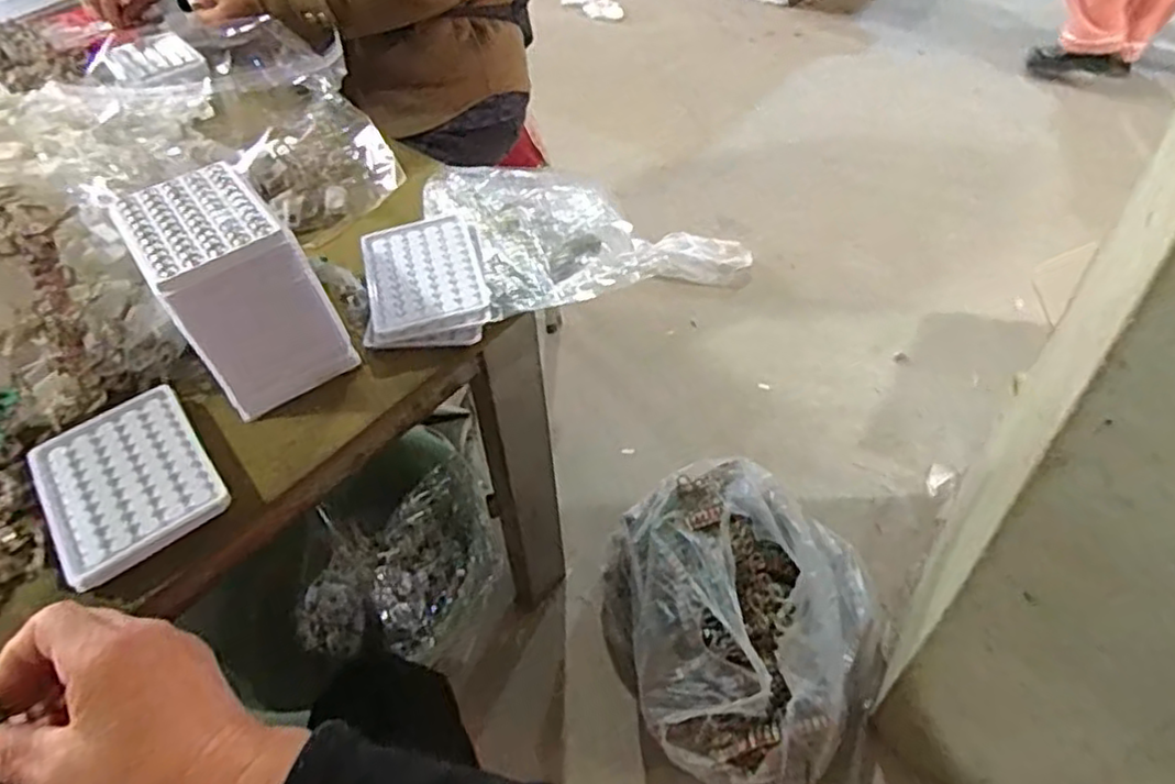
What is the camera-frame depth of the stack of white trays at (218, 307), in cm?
55.2
